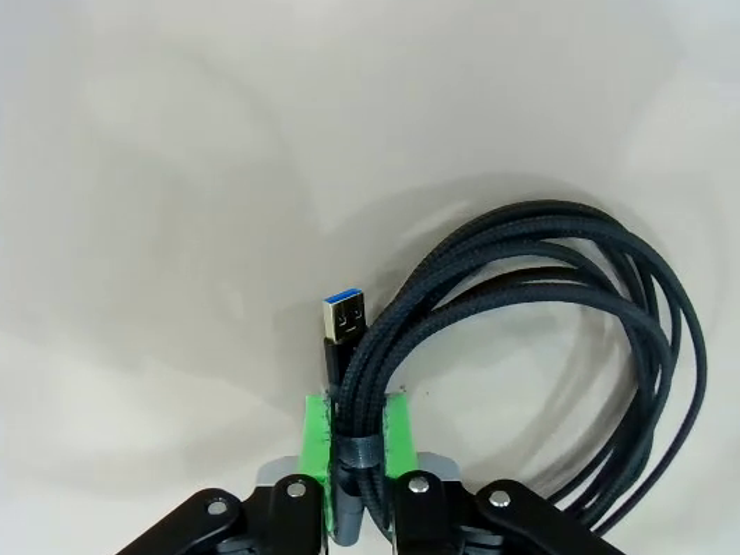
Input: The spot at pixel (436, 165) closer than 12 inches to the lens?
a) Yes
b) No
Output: a)
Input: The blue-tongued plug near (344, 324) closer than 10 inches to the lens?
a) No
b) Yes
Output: b)
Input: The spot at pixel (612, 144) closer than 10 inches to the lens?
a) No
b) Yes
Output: b)
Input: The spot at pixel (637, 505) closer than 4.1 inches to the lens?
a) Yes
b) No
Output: b)
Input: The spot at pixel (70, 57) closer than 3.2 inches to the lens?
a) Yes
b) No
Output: b)
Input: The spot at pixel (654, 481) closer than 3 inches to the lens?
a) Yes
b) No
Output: b)
